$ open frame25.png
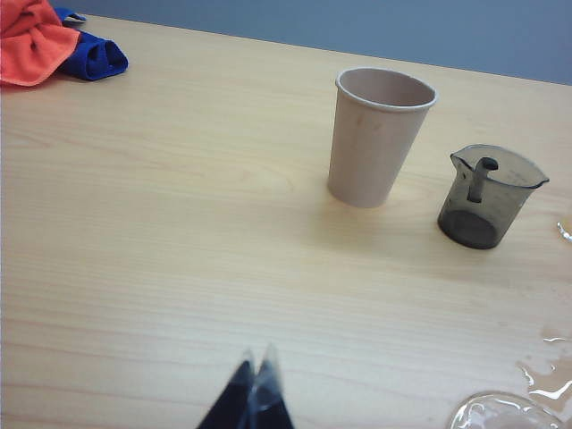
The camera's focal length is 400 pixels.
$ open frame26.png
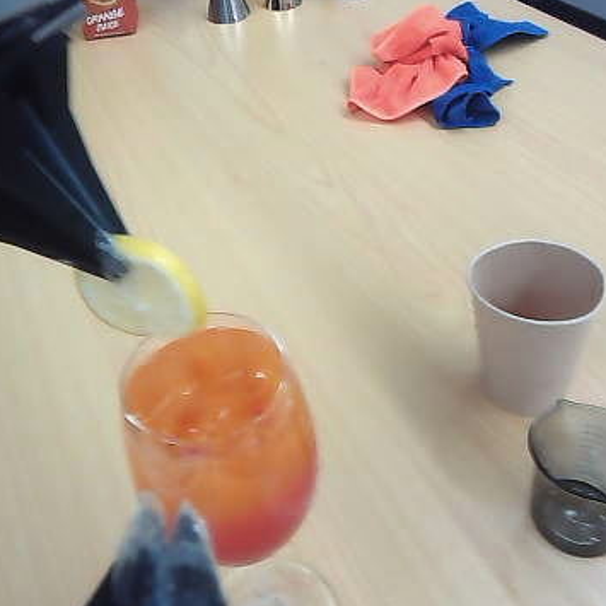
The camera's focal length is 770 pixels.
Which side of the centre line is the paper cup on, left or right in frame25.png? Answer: right
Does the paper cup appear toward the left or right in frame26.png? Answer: right
